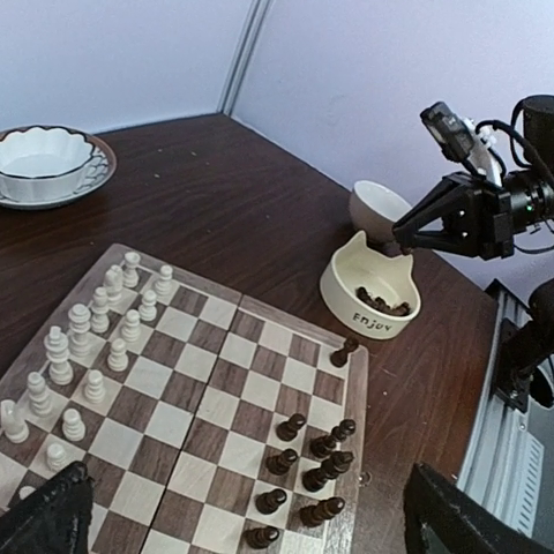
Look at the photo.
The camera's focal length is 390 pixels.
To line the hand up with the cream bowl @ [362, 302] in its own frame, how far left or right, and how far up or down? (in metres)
Right 0.135 metres, down 0.115 metres.
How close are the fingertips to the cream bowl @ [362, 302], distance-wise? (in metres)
0.385 metres.
